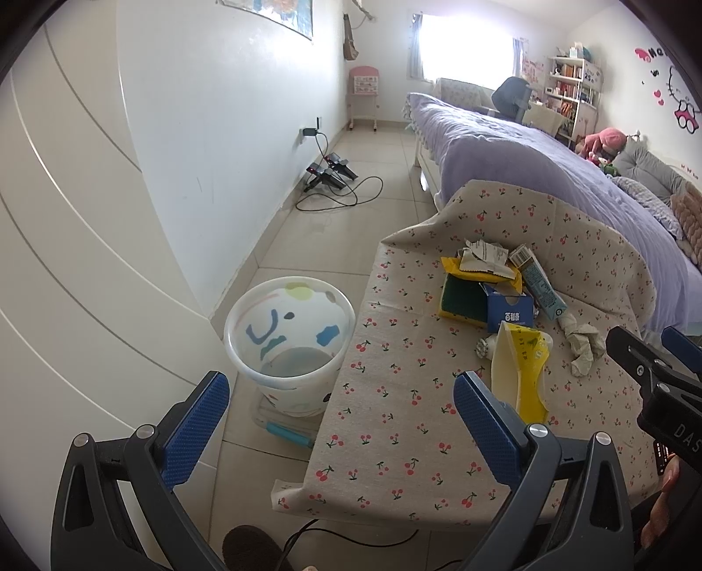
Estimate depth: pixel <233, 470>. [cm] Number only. 46.1
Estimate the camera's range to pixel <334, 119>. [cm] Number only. 183.8
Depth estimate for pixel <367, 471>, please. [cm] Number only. 22.0
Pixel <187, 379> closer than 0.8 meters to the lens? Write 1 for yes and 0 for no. 1
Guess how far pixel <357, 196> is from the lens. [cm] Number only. 128.9
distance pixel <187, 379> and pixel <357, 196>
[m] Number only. 1.151
